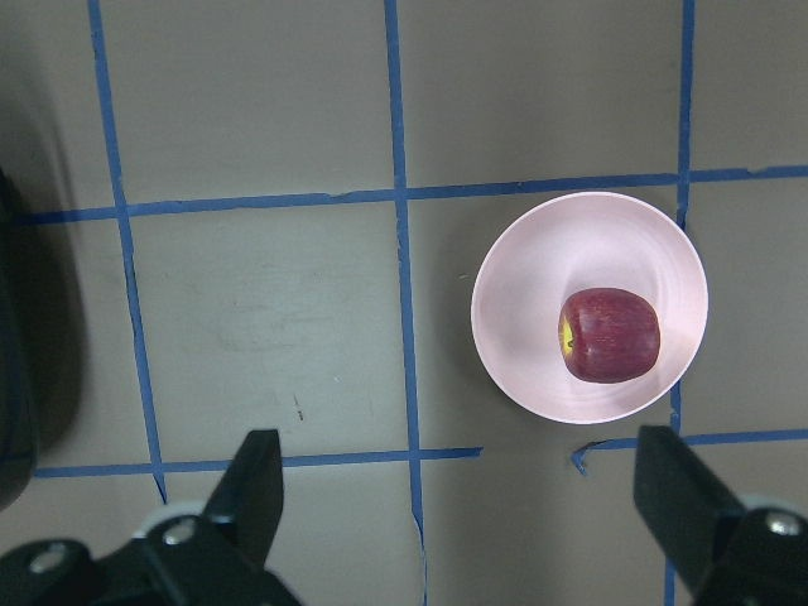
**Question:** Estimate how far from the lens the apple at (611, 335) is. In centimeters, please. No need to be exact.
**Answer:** around 44 centimeters

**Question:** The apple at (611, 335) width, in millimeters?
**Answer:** around 74 millimeters

